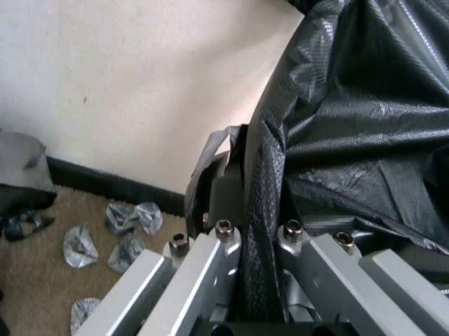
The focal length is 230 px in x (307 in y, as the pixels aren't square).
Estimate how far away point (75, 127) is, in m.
0.36
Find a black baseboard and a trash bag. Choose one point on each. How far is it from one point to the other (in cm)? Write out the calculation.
Black baseboard: pixel (75, 176), depth ≈ 41.4 cm
Trash bag: pixel (78, 248), depth ≈ 38.7 cm
Offset in the image plane ≈ 9.4 cm
Depth offset = 41.4 − 38.7 = 2.7 cm
Total distance = √(offset in the image plane² + depth offset²) = √(9.4² + 2.7²) = 9.8 cm
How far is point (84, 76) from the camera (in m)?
0.31
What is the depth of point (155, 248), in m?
0.46
